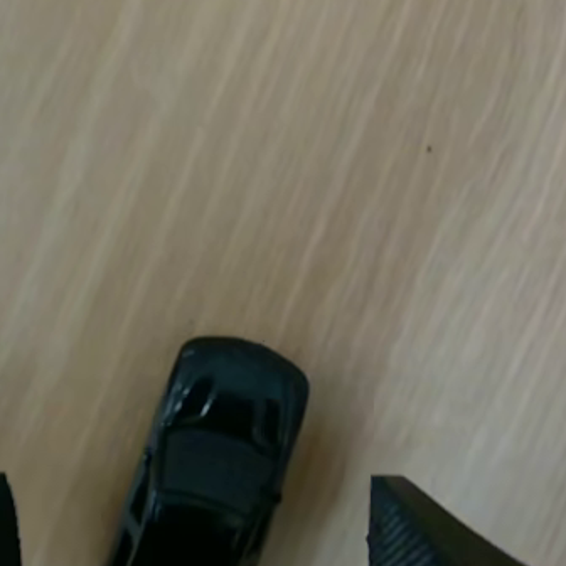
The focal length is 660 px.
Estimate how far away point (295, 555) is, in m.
0.142
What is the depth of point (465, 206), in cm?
14.4
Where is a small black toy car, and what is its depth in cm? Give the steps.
Position in the image: (199, 519)
Edges: (130, 497), (263, 543)
Size in the image = sqrt((263 - 130)**2 + (543 - 497)**2) = 141 px
Physical size ~ 2.7 cm
Depth = focal length * physical size / size in the image = 660 * 2.7 / 141 = 12.6 cm
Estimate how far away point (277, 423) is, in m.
0.125
